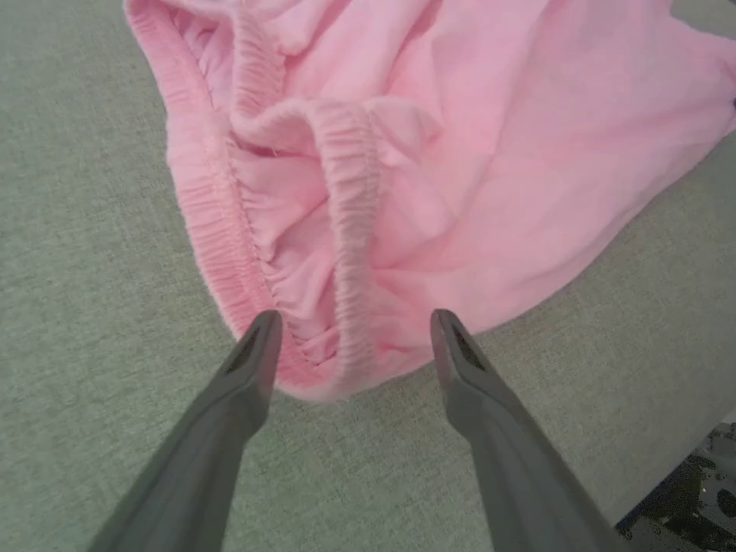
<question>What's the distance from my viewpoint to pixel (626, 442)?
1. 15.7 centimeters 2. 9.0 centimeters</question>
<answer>1</answer>
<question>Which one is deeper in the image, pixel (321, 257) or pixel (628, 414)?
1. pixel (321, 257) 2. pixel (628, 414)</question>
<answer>2</answer>
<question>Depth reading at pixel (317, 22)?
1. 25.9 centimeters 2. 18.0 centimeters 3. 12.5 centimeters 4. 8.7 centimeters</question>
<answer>2</answer>
